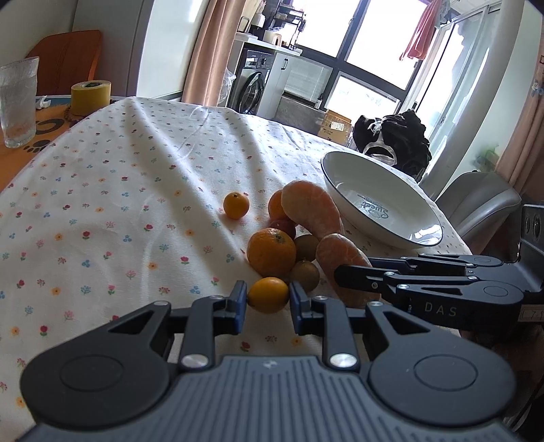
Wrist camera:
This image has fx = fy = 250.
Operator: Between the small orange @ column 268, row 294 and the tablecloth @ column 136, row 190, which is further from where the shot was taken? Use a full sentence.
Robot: Ranking the tablecloth @ column 136, row 190 and the small orange @ column 268, row 294 by depth, the farther comes out as the tablecloth.
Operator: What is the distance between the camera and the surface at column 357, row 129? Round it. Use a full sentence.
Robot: The depth of the surface at column 357, row 129 is 116 centimeters.
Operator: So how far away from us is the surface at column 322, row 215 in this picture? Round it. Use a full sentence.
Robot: The distance from the camera to the surface at column 322, row 215 comes out to 22 centimeters.
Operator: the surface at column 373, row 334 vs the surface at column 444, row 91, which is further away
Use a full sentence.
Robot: Of the pair the surface at column 373, row 334 and the surface at column 444, row 91, the one farther out is the surface at column 444, row 91.
